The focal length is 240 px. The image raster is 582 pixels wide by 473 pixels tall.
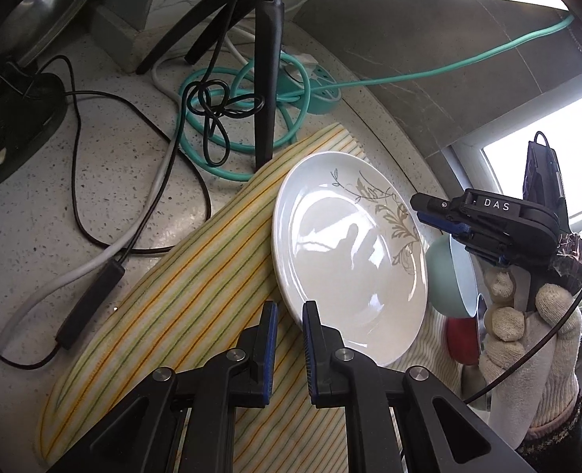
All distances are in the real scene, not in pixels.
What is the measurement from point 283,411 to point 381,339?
0.097 meters

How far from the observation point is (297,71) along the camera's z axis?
9.83 inches

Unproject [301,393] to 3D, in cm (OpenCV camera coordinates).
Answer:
(0.7, 11.2, 14.7)

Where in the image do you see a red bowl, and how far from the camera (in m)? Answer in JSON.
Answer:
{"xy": [462, 342], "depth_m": 0.243}

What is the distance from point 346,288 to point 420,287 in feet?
0.286

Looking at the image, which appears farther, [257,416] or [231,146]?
[231,146]

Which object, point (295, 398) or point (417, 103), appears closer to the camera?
point (295, 398)

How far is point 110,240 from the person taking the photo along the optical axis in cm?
13.7

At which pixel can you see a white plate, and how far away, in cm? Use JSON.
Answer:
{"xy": [346, 259], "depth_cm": 20.3}

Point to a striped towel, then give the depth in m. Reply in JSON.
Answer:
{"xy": [177, 298], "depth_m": 0.124}

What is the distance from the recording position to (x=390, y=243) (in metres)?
0.233

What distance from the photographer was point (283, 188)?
0.149 metres

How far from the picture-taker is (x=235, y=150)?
0.214 m

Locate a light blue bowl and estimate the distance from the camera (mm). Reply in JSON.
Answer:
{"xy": [449, 283], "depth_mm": 208}

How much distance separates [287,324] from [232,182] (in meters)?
0.127

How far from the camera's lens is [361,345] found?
169 mm

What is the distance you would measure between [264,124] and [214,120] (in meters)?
0.042

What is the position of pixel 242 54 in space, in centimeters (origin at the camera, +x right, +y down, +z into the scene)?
(-6.9, -26.4, 27.3)

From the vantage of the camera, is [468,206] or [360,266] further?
[360,266]

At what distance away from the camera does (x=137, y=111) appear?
0.560ft

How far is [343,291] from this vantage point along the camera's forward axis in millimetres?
192
